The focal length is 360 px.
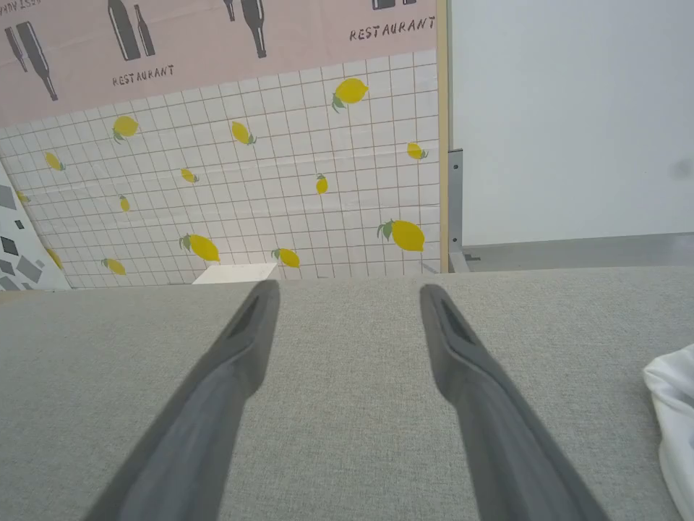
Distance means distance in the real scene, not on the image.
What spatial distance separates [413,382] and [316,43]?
2.465ft

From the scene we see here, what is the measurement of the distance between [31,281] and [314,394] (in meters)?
1.486

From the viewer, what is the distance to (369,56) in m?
0.755

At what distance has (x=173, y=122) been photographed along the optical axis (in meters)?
0.882

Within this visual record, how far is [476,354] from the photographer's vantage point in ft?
0.278

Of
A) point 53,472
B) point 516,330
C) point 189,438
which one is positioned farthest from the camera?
point 516,330

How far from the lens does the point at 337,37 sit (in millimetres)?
748

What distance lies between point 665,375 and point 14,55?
136.7cm

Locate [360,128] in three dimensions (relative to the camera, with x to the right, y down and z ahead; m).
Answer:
(0.032, -0.304, 0.823)

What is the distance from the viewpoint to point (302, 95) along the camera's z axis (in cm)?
81.0

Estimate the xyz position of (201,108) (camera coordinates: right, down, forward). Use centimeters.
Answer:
(-35.5, -37.2, 85.6)

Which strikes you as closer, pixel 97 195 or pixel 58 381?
pixel 58 381

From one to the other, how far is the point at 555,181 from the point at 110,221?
1293 mm

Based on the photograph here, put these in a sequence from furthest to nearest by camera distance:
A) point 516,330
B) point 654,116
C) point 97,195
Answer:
point 97,195 → point 654,116 → point 516,330

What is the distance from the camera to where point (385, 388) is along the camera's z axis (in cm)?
26.8

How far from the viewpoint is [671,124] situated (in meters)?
0.869

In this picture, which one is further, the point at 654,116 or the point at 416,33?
the point at 654,116

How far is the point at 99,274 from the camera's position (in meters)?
1.166

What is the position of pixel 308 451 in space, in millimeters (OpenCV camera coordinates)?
(-25, 123, 229)

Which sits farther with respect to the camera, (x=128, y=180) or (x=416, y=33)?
(x=128, y=180)

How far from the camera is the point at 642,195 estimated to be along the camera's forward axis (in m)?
0.956

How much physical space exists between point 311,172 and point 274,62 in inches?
10.13

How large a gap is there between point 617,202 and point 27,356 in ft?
4.171
